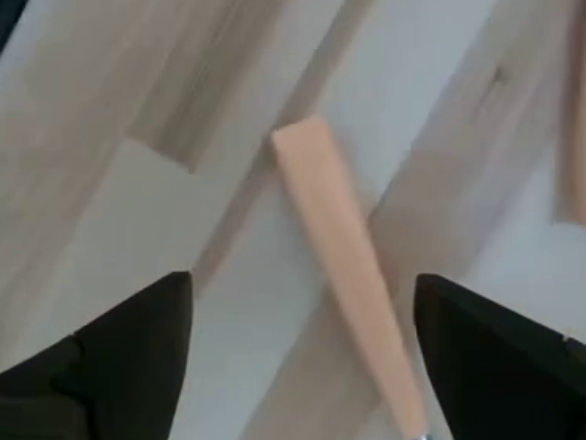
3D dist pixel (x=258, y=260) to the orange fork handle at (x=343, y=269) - 29mm.
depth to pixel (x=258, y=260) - 175mm.
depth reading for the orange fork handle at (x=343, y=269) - 171mm.
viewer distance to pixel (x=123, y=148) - 174mm.
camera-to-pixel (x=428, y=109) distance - 172mm.
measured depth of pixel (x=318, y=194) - 171mm.
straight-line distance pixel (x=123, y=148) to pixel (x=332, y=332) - 96mm.
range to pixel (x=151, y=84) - 172mm.
